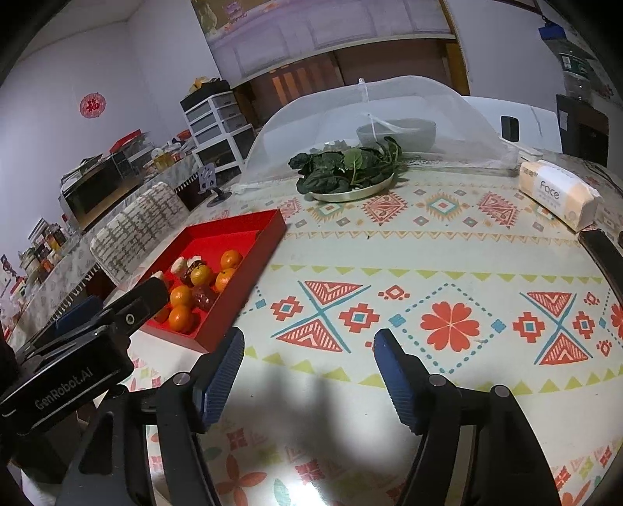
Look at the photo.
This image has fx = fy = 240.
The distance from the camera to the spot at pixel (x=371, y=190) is 368 mm.
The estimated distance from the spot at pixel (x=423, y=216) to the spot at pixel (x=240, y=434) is 331 mm.
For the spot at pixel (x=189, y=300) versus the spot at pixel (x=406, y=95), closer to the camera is the spot at pixel (x=189, y=300).
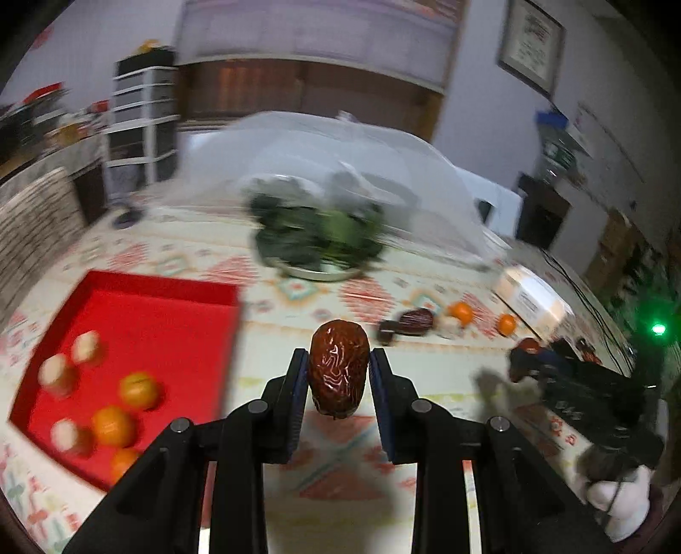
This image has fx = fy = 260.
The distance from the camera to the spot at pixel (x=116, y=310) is 229 mm.
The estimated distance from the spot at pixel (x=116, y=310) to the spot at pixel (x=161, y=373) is 117 mm.
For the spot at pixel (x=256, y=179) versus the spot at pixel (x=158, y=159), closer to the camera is the spot at pixel (x=256, y=179).
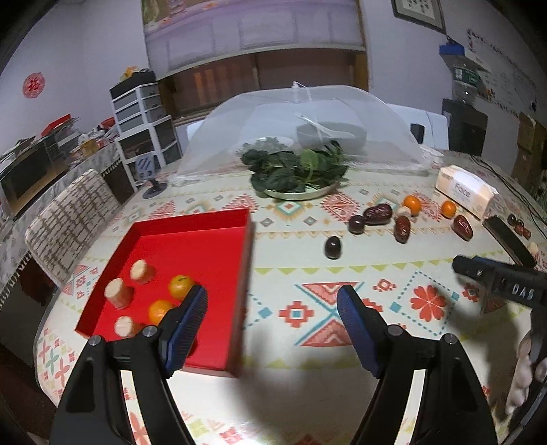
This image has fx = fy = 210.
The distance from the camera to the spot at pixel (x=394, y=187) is 389 mm.
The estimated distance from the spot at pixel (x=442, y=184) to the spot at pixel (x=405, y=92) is 1274 mm.
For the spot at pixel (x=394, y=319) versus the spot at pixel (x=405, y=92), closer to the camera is the spot at pixel (x=394, y=319).
